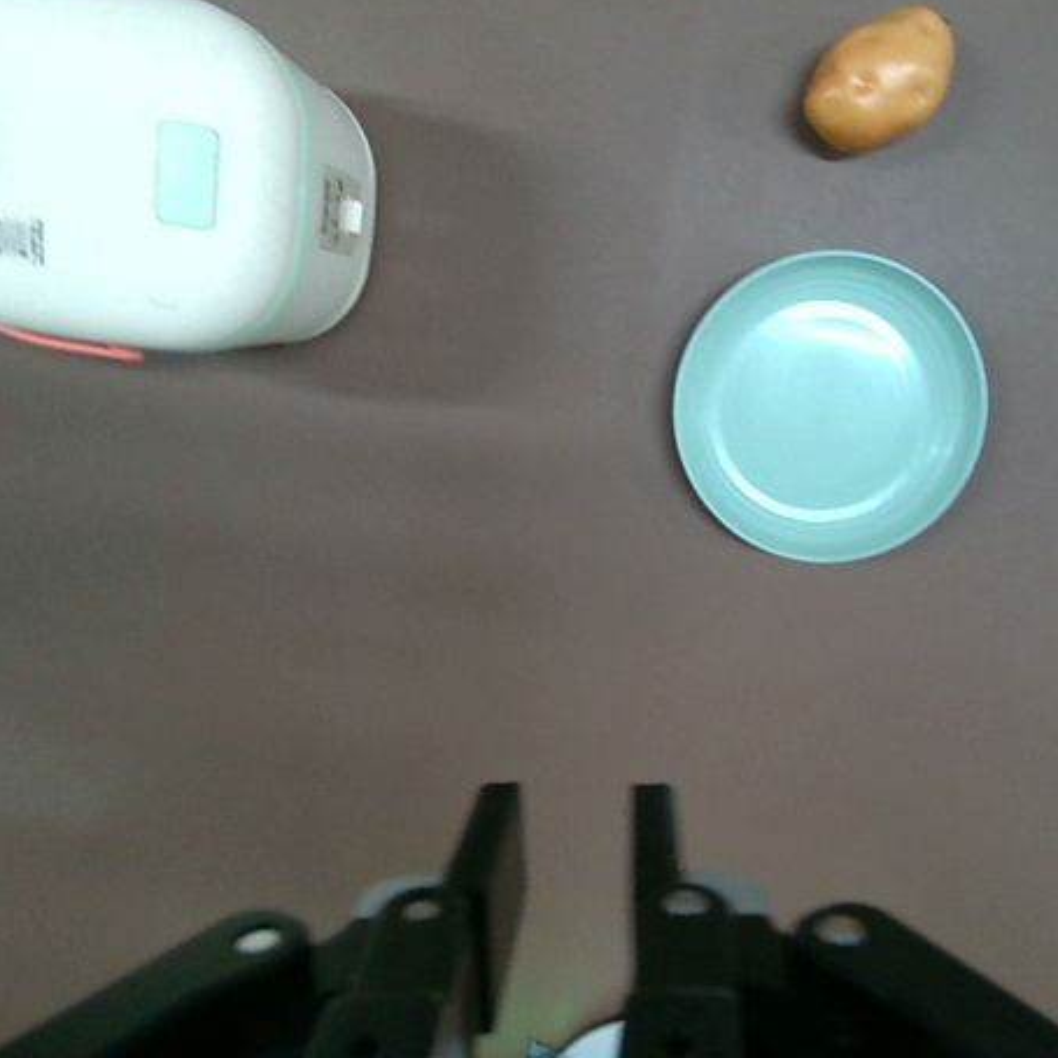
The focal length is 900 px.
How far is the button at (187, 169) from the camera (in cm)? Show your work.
Physical size ≈ 4.4 cm
Endpoints: (187, 124), (187, 227)
Size in the image = 227 − 124 = 103 px
Distance from the camera = focal length × physical size ÷ size in the image = 900 × 4.4 ÷ 103 = 38.4 cm
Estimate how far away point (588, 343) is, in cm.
58.7
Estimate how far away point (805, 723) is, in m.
0.632
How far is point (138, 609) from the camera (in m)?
0.625
